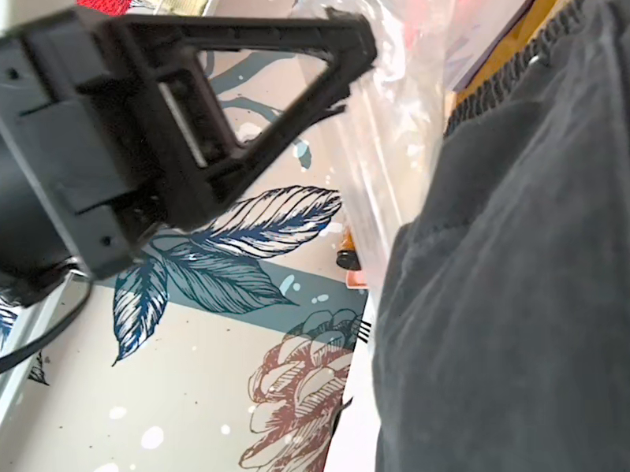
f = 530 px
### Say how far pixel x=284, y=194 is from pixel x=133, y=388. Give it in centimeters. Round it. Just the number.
30

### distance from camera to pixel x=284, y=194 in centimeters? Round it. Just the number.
84

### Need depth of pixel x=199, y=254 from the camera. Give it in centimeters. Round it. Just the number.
81

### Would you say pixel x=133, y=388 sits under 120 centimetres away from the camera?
Yes.

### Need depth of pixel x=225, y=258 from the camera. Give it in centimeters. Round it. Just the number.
82

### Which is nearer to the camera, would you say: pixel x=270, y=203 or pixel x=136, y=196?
pixel x=136, y=196

